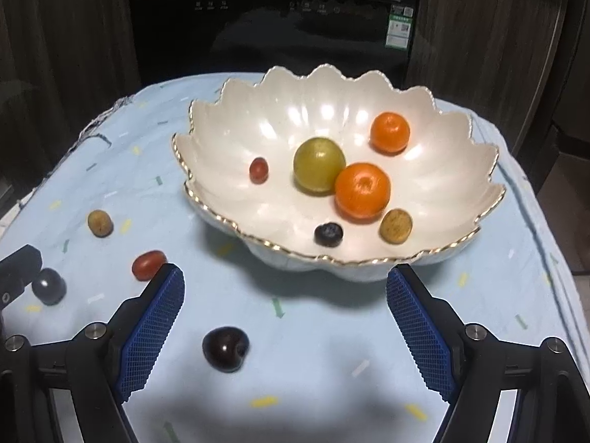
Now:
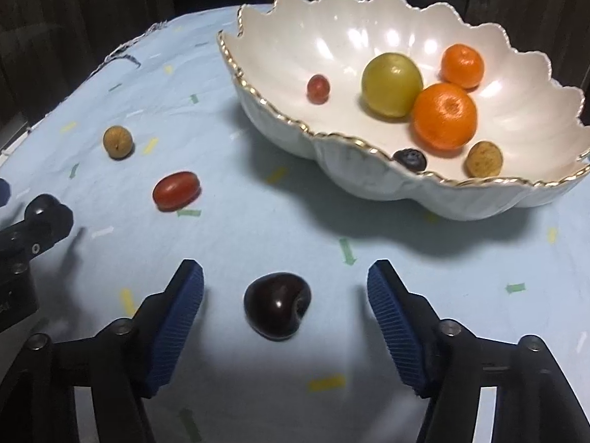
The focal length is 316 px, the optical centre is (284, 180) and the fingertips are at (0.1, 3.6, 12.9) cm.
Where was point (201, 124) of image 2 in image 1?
[165, 206]
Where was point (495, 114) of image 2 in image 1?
[415, 175]
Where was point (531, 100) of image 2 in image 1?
[450, 158]
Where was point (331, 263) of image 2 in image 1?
[266, 317]
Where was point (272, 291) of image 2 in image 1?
[220, 339]
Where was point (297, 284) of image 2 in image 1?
[238, 334]
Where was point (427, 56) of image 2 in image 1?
[358, 126]
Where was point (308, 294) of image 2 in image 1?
[246, 341]
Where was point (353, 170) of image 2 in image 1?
[269, 257]
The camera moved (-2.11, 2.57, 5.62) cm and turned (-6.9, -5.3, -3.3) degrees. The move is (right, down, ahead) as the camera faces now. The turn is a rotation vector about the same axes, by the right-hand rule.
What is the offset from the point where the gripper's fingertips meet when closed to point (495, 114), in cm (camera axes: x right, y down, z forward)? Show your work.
Same point in image 1: (415, 175)
Lens distortion: too large to triangulate
Depth ≈ 23.0 cm
Right of the camera ≈ 18.6 cm
Down from the camera ≈ -5.9 cm
Offset = (right, down, depth) − fingertips = (18.6, -5.9, 23.0) − (0.1, 3.6, 12.9) = (18.5, -9.5, 10.1) cm
Is that point where the fingertips would close? no
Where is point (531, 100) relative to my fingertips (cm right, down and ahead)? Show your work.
Same point in image 1: (450, 158)
Lens distortion: too large to triangulate
Depth ≈ 20.5 cm
Right of the camera ≈ 21.4 cm
Down from the camera ≈ -7.0 cm
Offset = (right, down, depth) − fingertips = (21.4, -7.0, 20.5) − (0.1, 3.6, 12.9) = (21.3, -10.6, 7.6) cm
Is that point where the fingertips would close? no
